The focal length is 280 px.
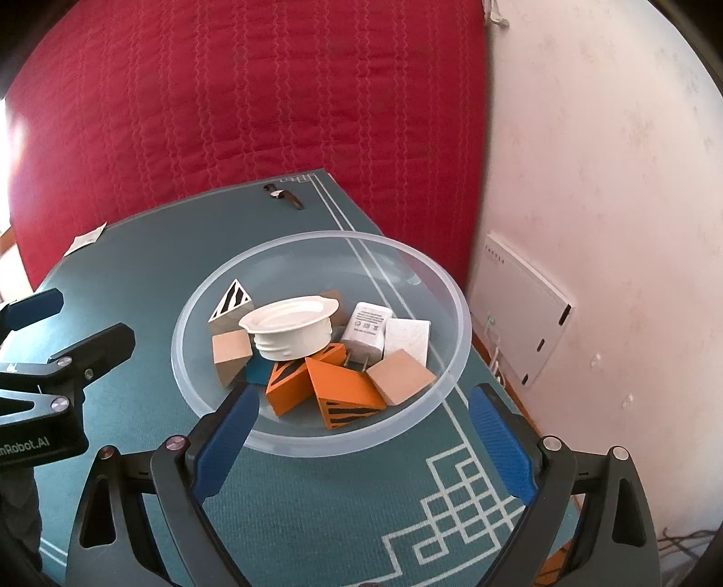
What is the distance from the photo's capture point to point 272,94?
1.618 feet

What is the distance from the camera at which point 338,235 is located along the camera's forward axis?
282mm

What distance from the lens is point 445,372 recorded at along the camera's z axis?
6.19 inches

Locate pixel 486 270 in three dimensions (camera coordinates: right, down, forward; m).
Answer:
(0.430, -0.124, 0.886)

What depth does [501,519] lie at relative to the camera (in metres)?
0.108

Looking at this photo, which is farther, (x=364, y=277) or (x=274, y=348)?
(x=364, y=277)

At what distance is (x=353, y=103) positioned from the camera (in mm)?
557

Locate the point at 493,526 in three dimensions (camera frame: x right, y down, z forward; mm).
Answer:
(73, 122, 105)

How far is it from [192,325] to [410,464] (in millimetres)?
188

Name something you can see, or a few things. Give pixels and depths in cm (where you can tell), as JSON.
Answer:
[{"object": "white ribbed cap", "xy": [291, 328], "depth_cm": 15.5}, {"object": "pale wall", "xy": [611, 180]}, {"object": "white block", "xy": [406, 339], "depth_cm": 18.8}, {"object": "plain wooden cube", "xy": [232, 349], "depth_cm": 17.3}, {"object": "zebra-striped wedge", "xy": [233, 300], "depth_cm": 20.7}, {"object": "clear plastic bowl", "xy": [456, 311]}]

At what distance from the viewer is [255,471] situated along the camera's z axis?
138 mm

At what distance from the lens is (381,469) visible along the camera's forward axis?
5.57 inches

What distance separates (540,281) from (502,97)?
555 millimetres

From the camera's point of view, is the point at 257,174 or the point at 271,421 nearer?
the point at 271,421

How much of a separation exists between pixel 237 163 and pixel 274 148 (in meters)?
0.101

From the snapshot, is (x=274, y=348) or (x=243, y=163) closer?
(x=274, y=348)

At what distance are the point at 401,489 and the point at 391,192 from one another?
0.738 m

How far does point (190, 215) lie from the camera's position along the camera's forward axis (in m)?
0.463
